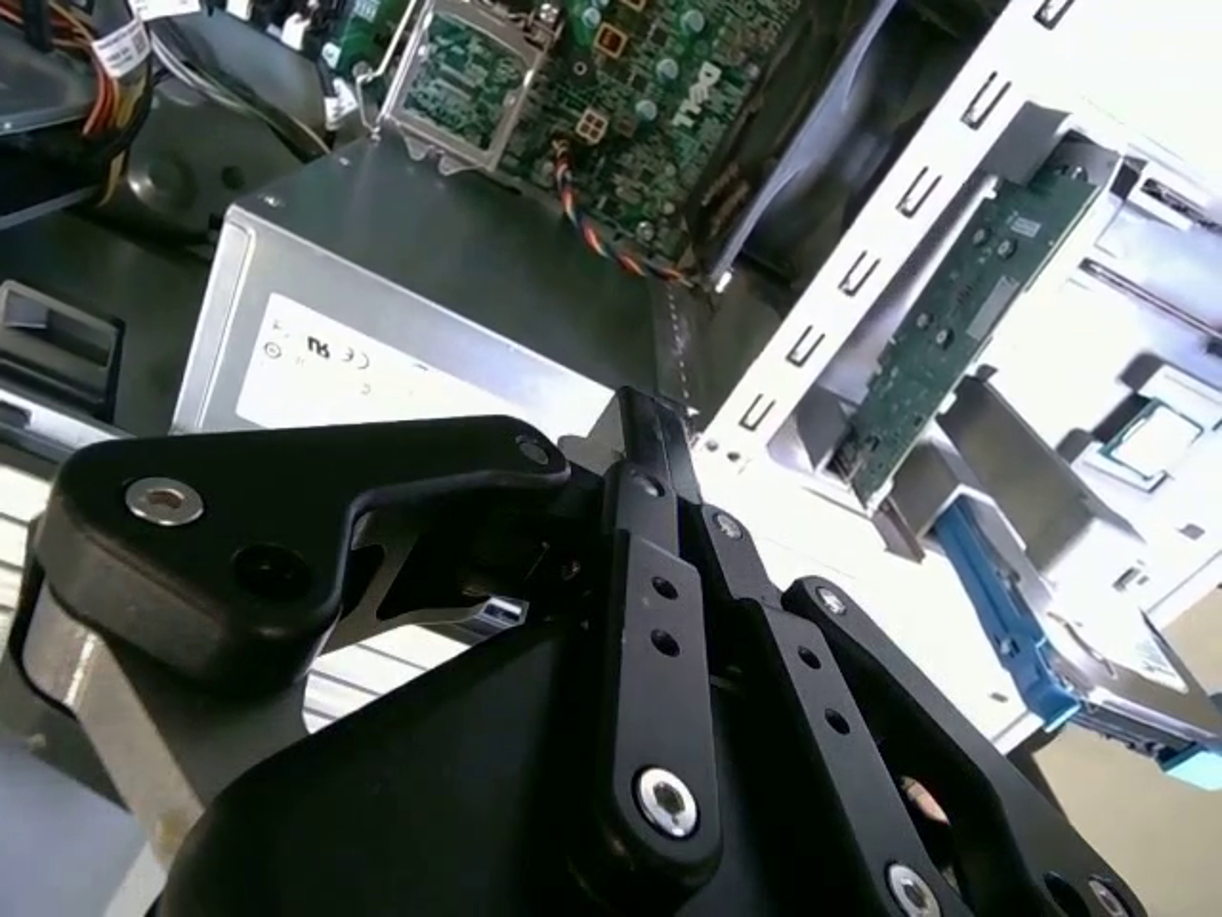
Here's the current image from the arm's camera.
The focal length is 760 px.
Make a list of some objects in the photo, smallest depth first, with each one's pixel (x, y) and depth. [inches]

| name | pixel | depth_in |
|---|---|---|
| silver power supply unit | [367, 283] | 8.1 |
| green circuit board | [1011, 235] | 11.7 |
| green circuit board | [466, 81] | 12.0 |
| green motherboard | [646, 94] | 12.0 |
| black cable bundle | [300, 142] | 12.4 |

